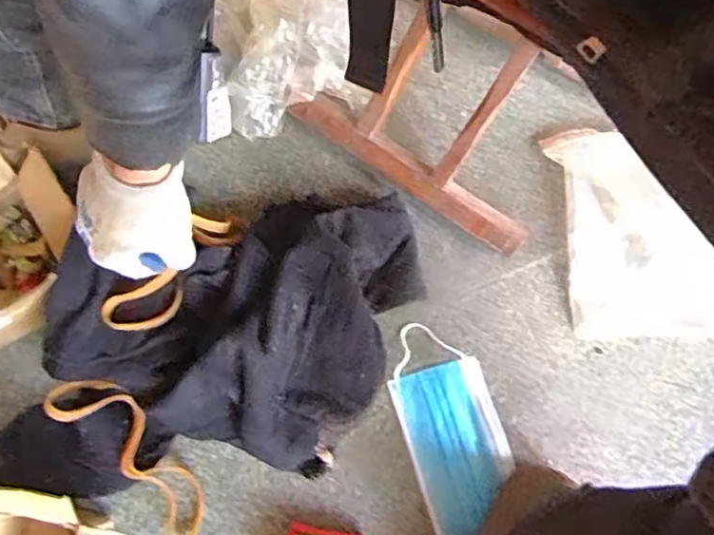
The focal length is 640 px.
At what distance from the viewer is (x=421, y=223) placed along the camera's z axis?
675 mm

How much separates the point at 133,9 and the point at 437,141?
44.2 centimetres

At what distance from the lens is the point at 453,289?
66.1 centimetres

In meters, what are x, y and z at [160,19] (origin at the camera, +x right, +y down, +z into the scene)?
(-0.109, -0.138, 0.348)

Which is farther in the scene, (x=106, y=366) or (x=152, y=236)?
(x=106, y=366)

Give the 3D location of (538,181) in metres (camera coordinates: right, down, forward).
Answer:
(0.195, -0.093, 0.709)

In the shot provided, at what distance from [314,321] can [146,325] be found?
0.147m

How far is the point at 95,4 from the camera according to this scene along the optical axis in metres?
0.327

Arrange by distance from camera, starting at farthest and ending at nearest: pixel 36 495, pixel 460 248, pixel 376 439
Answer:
pixel 460 248
pixel 376 439
pixel 36 495

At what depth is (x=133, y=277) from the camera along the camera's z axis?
20.17 inches

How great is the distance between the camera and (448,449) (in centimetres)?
61.0

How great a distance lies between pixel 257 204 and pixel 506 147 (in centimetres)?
28.0

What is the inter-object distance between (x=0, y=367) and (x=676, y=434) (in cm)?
65.0

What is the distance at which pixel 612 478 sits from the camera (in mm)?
612

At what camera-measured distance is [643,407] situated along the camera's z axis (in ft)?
2.093

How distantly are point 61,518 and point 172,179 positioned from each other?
0.908ft

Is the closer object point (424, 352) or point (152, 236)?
point (152, 236)

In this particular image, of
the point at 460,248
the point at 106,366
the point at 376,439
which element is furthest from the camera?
the point at 460,248

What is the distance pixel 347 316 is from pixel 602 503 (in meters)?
0.242

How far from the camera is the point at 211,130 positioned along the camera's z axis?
1.510 feet

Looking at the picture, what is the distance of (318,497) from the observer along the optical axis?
1.932 feet

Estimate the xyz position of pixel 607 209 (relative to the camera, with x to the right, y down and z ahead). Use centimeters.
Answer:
(25.6, -6.0, 68.0)

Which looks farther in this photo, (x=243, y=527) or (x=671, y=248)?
(x=671, y=248)
